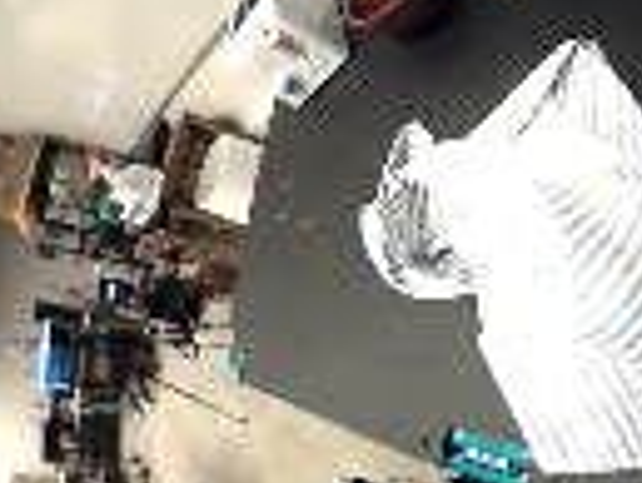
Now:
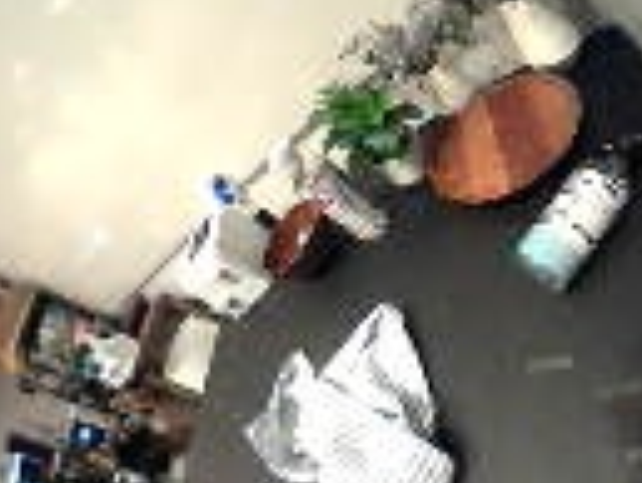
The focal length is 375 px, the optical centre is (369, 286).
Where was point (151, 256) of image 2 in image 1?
[171, 73]
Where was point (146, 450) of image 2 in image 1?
[175, 298]
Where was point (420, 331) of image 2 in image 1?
[630, 78]
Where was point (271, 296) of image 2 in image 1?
[348, 72]
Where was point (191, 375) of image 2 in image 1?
[228, 202]
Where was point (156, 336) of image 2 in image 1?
[183, 160]
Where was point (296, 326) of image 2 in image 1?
[399, 97]
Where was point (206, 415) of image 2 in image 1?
[260, 232]
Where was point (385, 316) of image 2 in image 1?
[580, 54]
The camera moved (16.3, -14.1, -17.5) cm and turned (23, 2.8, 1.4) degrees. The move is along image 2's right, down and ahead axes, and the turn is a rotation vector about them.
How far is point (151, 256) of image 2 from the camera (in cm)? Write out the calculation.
In image 1: (171, 73)
Lens distortion: too large to triangulate
Depth ~ 147.9 cm
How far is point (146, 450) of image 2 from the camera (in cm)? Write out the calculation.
In image 1: (175, 298)
Lens distortion: too large to triangulate
Depth ~ 305.3 cm
